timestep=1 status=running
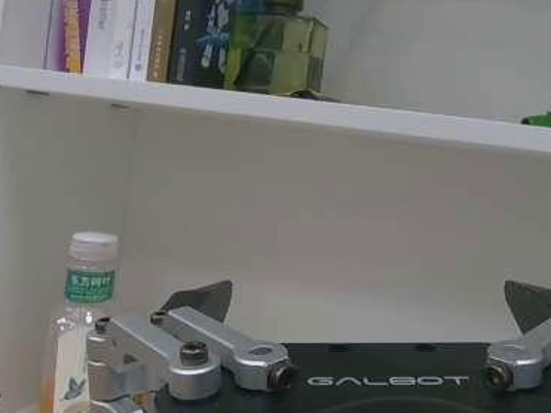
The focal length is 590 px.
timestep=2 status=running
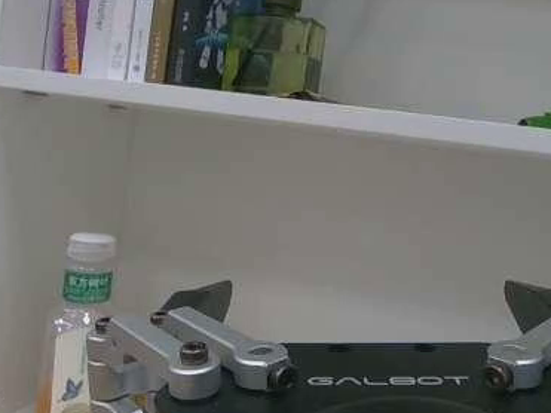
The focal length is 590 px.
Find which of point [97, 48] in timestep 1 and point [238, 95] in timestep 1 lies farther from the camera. Seen from the camera, of point [97, 48] in timestep 1 and point [238, 95] in timestep 1 the further one is point [97, 48] in timestep 1.
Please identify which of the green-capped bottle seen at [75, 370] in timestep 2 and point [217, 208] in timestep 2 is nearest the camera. In the comparison between the green-capped bottle seen at [75, 370] in timestep 2 and point [217, 208] in timestep 2, the closer to the camera is the green-capped bottle seen at [75, 370] in timestep 2.
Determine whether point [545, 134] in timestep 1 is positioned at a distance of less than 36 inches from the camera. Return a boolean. True
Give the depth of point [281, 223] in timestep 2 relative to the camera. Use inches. From where the picture was taken, point [281, 223] in timestep 2 is about 28.1 inches away.
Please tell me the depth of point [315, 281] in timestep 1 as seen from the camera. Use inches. The depth of point [315, 281] in timestep 1 is 27.8 inches.
